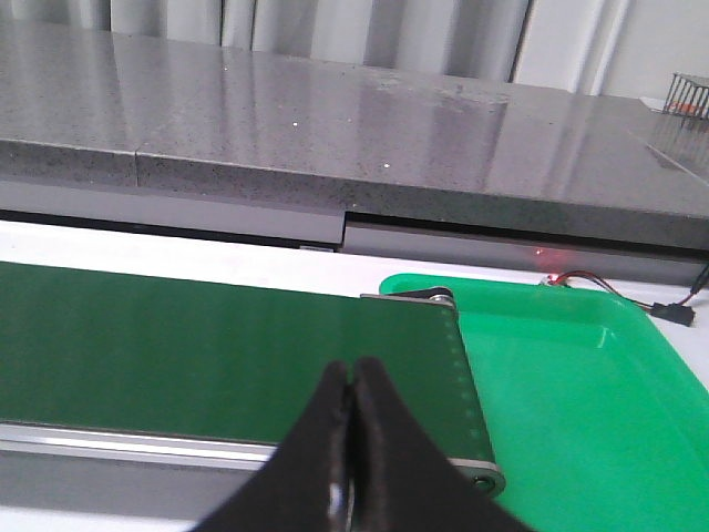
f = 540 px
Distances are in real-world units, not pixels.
**Measure the spot at pixel (219, 479) to the spot at pixel (149, 378), straight line.**
0.073 m

**Is it more than 0.2 m from the camera to the spot at pixel (538, 310)?**
yes

**How far from the camera would you say the spot at pixel (428, 464) is?**
0.073 m

**Depth estimate for the spot at pixel (471, 513), please.**
0.061 m

**How far does the spot at pixel (565, 277) lie from the point of view of this shot?**
0.607 m

